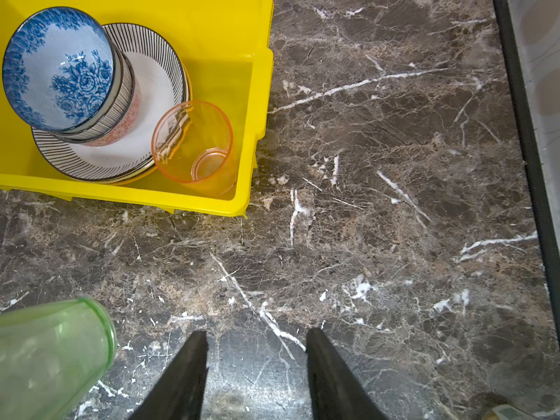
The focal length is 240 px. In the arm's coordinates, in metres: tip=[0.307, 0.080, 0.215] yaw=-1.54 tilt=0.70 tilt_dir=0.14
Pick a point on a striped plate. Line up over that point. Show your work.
Striped plate: pixel (116, 162)
Where the gripper would land: (270, 290)
Offset right in the picture ≈ -0.194 m
Offset up in the picture ≈ 0.150 m
Picture right, in the arm's axes = (cos(yaw), sin(yaw)) = (cos(-1.54), sin(-1.54)) = (0.031, -1.000)
Picture up, in the arm's axes = (-sin(yaw), cos(yaw)) = (1.000, 0.031)
Move = offset right × picture right + offset up × picture up = -0.194 × (0.031, -1.000) + 0.150 × (1.000, 0.031) = (0.144, 0.199) m
Target = tip + move = (0.307, 0.080) + (0.144, 0.199) = (0.451, 0.279) m
Length of the move = √(0.144² + 0.199²) = 0.246 m
Lined up before moving (within 0.02 m)? 0.246 ≥ 0.02, so no
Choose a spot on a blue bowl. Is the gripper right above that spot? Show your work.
Blue bowl: pixel (60, 58)
Where the gripper would land: (270, 290)
Offset right in the picture ≈ -0.230 m
Offset up in the picture ≈ 0.243 m
Picture right, in the arm's axes = (cos(yaw), sin(yaw)) = (cos(-1.54), sin(-1.54)) = (0.031, -1.000)
Picture up, in the arm's axes = (-sin(yaw), cos(yaw)) = (1.000, 0.031)
Move = offset right × picture right + offset up × picture up = -0.230 × (0.031, -1.000) + 0.243 × (1.000, 0.031) = (0.236, 0.238) m
Target = tip + move = (0.307, 0.080) + (0.236, 0.238) = (0.543, 0.318) m
Length of the move = √(0.236² + 0.238²) = 0.335 m
Lined up (within 0.02 m)? 0.335 ≥ 0.02, so no
